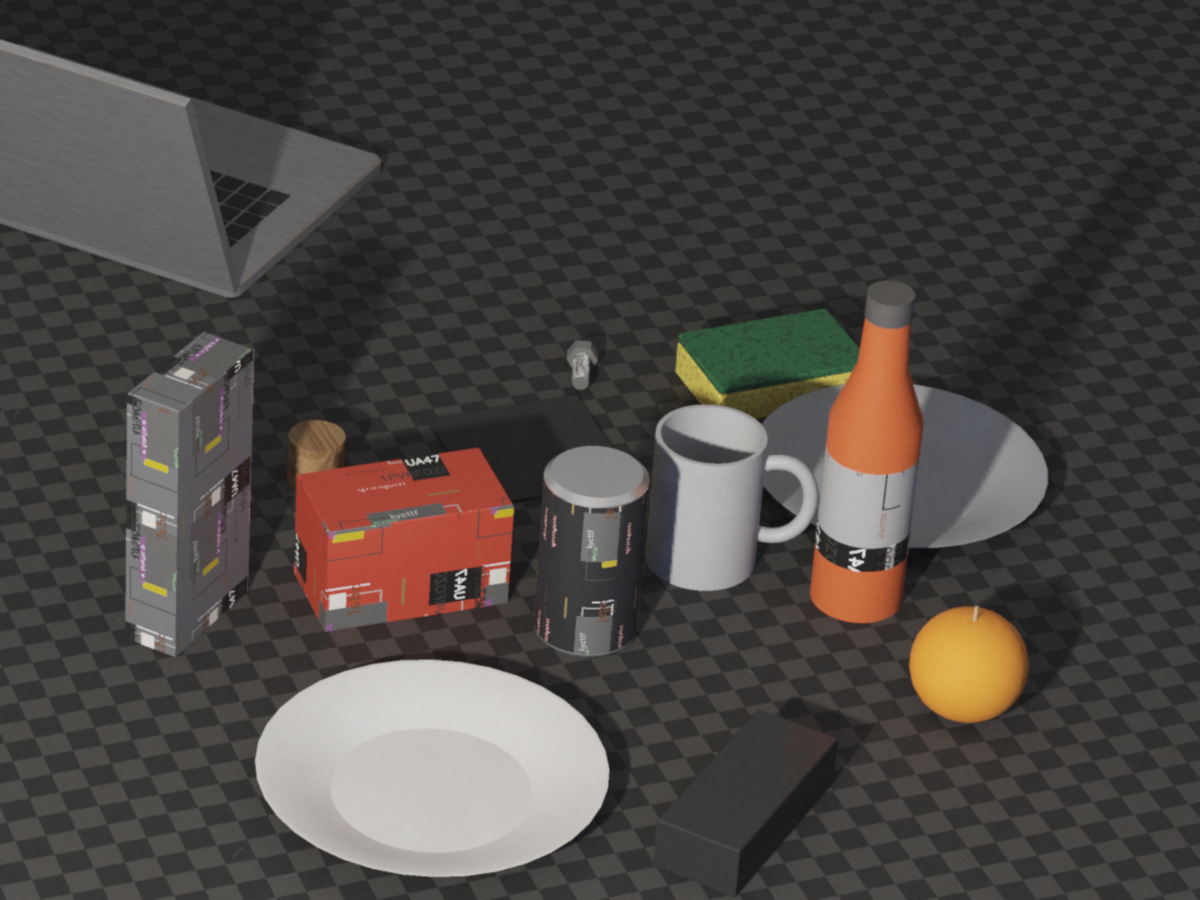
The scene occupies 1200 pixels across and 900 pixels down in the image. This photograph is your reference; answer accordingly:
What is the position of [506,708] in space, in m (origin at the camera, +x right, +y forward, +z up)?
(-0.058, 2.796, -0.159)

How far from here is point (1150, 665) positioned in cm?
290.1

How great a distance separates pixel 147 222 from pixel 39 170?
8.6 cm

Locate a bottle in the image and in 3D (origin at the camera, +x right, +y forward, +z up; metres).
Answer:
[870,470], at (0.170, 2.855, -0.013)

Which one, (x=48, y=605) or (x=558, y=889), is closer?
(x=558, y=889)

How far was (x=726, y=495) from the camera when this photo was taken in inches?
114.15

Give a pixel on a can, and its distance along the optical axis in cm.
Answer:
[591, 551], 282.0 cm

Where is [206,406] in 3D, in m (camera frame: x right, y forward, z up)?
(-0.240, 2.770, 0.027)

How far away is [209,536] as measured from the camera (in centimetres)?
283.0

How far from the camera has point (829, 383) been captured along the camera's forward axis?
311.9 cm

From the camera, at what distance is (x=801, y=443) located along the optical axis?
120.98 inches

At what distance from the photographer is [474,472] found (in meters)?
2.898

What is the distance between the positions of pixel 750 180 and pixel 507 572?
0.587 m

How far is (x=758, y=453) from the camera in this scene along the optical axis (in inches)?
114.20

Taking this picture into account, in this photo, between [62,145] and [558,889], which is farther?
[62,145]

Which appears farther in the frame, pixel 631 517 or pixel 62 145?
pixel 62 145

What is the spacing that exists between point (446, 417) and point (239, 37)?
55.5 centimetres

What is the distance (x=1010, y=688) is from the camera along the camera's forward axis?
2806 millimetres
